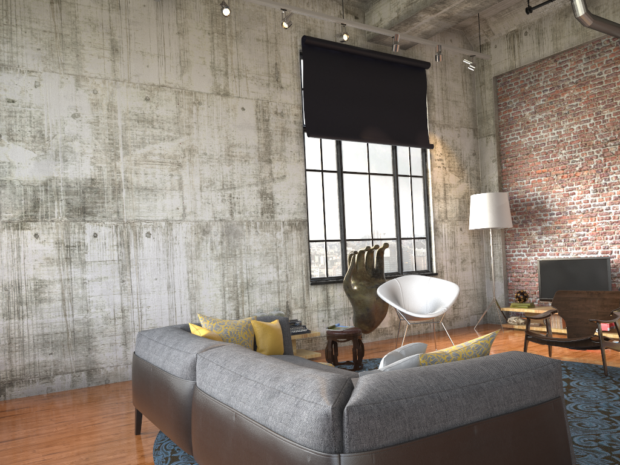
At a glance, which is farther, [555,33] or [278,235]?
[555,33]

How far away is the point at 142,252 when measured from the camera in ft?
21.0

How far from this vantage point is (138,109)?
6431mm

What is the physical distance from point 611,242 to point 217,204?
5.73 m

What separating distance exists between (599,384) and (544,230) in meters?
4.23

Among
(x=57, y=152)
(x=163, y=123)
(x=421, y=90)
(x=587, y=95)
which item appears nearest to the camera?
(x=57, y=152)

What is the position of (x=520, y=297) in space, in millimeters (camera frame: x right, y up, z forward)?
(3416, -776, 8713)

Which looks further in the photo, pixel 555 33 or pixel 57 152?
pixel 555 33

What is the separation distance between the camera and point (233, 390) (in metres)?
2.49

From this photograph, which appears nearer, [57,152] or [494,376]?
[494,376]

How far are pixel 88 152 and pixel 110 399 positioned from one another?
276 centimetres

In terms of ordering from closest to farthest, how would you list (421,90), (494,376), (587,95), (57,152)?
(494,376) < (57,152) < (587,95) < (421,90)

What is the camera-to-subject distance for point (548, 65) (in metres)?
8.64

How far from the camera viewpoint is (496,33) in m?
9.27

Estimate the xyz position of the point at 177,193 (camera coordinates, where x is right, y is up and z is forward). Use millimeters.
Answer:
(-1640, 699, 6652)

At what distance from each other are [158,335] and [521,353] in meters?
2.49

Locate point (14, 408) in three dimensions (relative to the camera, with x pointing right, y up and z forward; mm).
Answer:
(-2853, -1539, 5187)

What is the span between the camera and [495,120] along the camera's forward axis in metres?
9.42

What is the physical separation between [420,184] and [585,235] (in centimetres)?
264

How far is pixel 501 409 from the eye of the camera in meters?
2.16

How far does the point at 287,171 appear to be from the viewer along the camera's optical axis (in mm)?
7523

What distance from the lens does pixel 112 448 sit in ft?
12.8

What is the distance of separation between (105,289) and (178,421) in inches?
138
